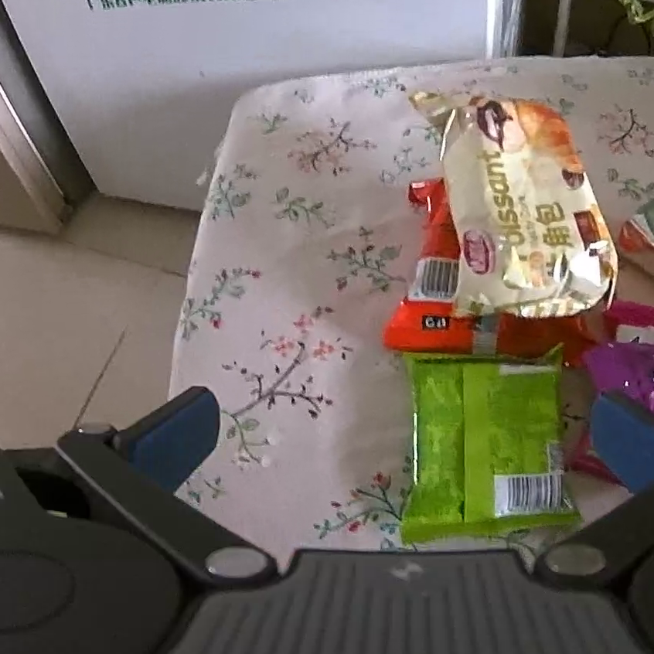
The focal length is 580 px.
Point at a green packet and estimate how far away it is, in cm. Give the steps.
Pixel: (488, 458)
Edges: (413, 448), (559, 435)
Apparent size = √((559 − 413)² + (448 − 435)²) = 147 px
Actual size ≈ 5.8 cm
Depth = focal length × actual size / apparent size = 580 × 5.8 / 147 = 22.9 cm
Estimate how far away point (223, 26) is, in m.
0.436
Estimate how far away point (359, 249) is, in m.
0.300
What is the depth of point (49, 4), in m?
0.448
